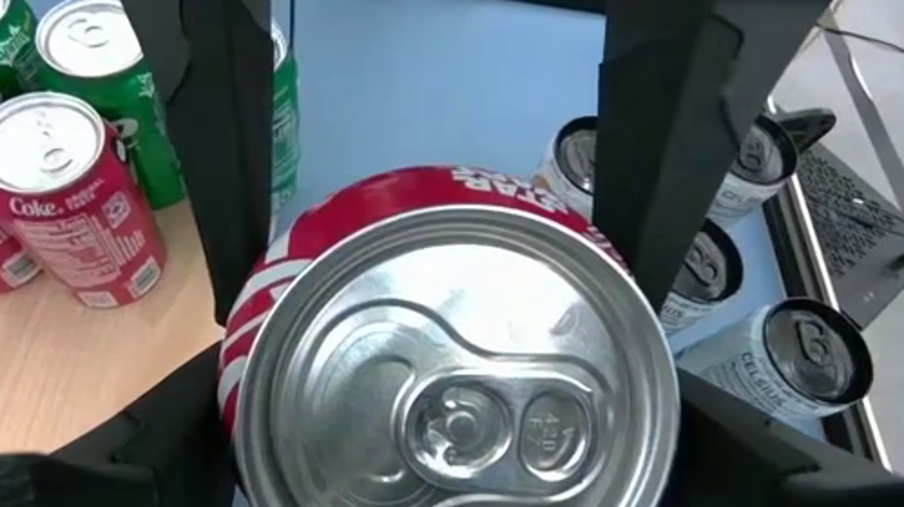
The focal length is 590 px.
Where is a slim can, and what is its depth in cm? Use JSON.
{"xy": [787, 359], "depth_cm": 27.6}
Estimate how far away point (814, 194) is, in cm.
90.9
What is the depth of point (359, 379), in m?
0.074
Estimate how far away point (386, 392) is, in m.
0.074
